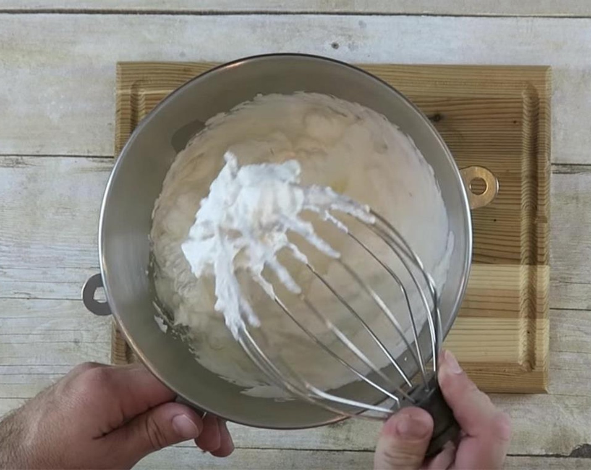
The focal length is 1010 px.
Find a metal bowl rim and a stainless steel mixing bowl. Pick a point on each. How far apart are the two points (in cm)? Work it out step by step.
Metal bowl rim: at (225, 67), depth ≈ 58.5 cm
Stainless steel mixing bowl: at (147, 184), depth ≈ 60.7 cm
Gap in the image plane ≈ 8.2 cm
Depth gap = 60.7 − 58.5 = 2.2 cm
Straight-line distance = √(gap in the image plane² + depth gap²) = √(8.2² + 2.2²) = 8.5 cm
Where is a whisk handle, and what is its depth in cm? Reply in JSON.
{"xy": [438, 416], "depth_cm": 52.2}
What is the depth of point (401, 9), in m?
0.730
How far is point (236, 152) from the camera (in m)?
0.623
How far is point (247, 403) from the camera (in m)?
0.595
